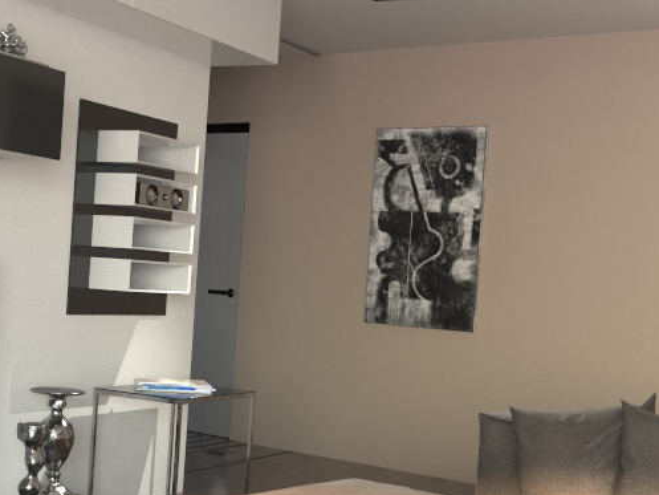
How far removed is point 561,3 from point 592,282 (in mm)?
1476

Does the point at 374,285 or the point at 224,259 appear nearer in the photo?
the point at 374,285

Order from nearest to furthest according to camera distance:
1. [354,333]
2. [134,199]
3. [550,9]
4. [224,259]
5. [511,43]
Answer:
[134,199] → [550,9] → [511,43] → [354,333] → [224,259]

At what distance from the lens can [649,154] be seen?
6.05 metres

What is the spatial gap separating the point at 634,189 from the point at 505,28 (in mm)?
1100

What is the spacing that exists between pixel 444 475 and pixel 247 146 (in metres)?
2.57

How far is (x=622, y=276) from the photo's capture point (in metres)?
6.09

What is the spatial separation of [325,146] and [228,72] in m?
0.99

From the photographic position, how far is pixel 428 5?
593 cm

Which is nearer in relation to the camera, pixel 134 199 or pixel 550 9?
pixel 134 199

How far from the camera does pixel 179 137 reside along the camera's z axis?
18.3ft

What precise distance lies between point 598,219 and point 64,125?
288 centimetres

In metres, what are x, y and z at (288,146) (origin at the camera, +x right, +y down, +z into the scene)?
(-0.26, -0.64, 7.50)

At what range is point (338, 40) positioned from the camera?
6.92m

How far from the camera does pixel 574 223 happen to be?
20.6 feet

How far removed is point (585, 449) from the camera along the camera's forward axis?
3.46m

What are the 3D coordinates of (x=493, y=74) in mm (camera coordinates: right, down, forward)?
(930, -970, 6635)

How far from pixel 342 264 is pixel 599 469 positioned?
12.7 feet

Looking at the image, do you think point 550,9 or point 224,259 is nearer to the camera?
point 550,9

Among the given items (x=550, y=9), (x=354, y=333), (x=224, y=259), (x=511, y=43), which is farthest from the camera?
(x=224, y=259)

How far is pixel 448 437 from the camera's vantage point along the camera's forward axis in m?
6.65

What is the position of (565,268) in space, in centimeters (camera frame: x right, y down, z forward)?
(127, 12, 629)

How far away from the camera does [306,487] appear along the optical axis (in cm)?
381
